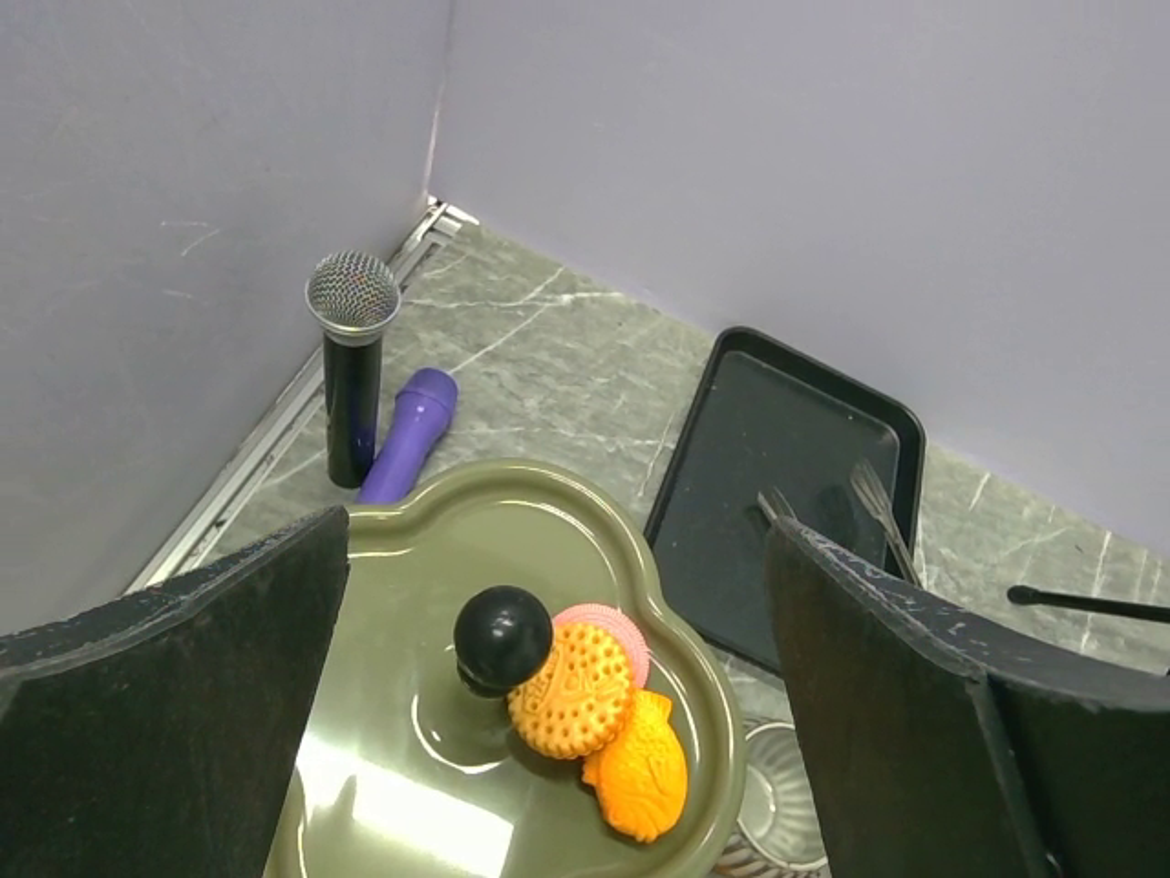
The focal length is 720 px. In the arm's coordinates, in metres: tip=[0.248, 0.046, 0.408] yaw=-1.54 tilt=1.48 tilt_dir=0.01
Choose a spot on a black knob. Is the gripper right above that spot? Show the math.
Black knob: at (501, 626)
Spot straight below the gripper: (496, 632)
Offset right in the picture: about 0.001 m
Offset up in the picture: about 0.002 m
Picture right, in the arm's axes = (cos(yaw), sin(yaw)) = (cos(-1.54), sin(-1.54)) = (0.031, -1.000)
Picture up, in the arm's axes = (-sin(yaw), cos(yaw)) = (1.000, 0.031)
Move = offset right * picture right + offset up * picture up = 0.001 * (0.031, -1.000) + 0.002 * (1.000, 0.031) = (0.002, -0.001) m
Goal = tip + move = (0.248, 0.046) + (0.002, -0.001) = (0.250, 0.045) m
Distance to move = sqrt(0.002^2 + (-0.001)^2) = 0.002 m
Lined up (within 0.02 m)? 0.002 < 0.02, so yes
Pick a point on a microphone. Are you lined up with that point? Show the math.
Microphone: at (351, 293)
Spot straight below the gripper: (496, 632)
Offset right in the picture: about -0.079 m
Offset up in the picture: about 0.222 m
Picture right, in the arm's axes = (cos(yaw), sin(yaw)) = (cos(-1.54), sin(-1.54)) = (0.031, -1.000)
Picture up, in the arm's axes = (-sin(yaw), cos(yaw)) = (1.000, 0.031)
Move = offset right * picture right + offset up * picture up = -0.079 * (0.031, -1.000) + 0.222 * (1.000, 0.031) = (0.220, 0.086) m
Goal = tip + move = (0.248, 0.046) + (0.220, 0.086) = (0.468, 0.132) m
Distance to move = sqrt(0.220^2 + 0.086^2) = 0.236 m
Lined up (within 0.02 m)? 0.236 >= 0.02, so no
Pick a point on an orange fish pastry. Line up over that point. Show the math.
Orange fish pastry: at (635, 776)
Spot straight below the gripper: (496, 632)
Offset right in the picture: about 0.062 m
Offset up in the picture: about -0.025 m
Picture right, in the arm's axes = (cos(yaw), sin(yaw)) = (cos(-1.54), sin(-1.54)) = (0.031, -1.000)
Picture up, in the arm's axes = (-sin(yaw), cos(yaw)) = (1.000, 0.031)
Move = offset right * picture right + offset up * picture up = 0.062 * (0.031, -1.000) + (-0.025) * (1.000, 0.031) = (-0.023, -0.063) m
Goal = tip + move = (0.248, 0.046) + (-0.023, -0.063) = (0.225, -0.017) m
Distance to move = sqrt((-0.023)^2 + (-0.063)^2) = 0.067 m
Lined up before the move (within 0.02 m)? 0.067 >= 0.02, so no
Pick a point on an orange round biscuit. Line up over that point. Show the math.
Orange round biscuit: at (571, 708)
Spot straight below the gripper: (496, 632)
Offset right in the picture: about 0.037 m
Offset up in the picture: about -0.006 m
Picture right, in the arm's axes = (cos(yaw), sin(yaw)) = (cos(-1.54), sin(-1.54)) = (0.031, -1.000)
Picture up, in the arm's axes = (-sin(yaw), cos(yaw)) = (1.000, 0.031)
Move = offset right * picture right + offset up * picture up = 0.037 * (0.031, -1.000) + (-0.006) * (1.000, 0.031) = (-0.005, -0.037) m
Goal = tip + move = (0.248, 0.046) + (-0.005, -0.037) = (0.243, 0.009) m
Distance to move = sqrt((-0.005)^2 + (-0.037)^2) = 0.037 m
Lined up before the move (within 0.02 m)? 0.037 >= 0.02, so no
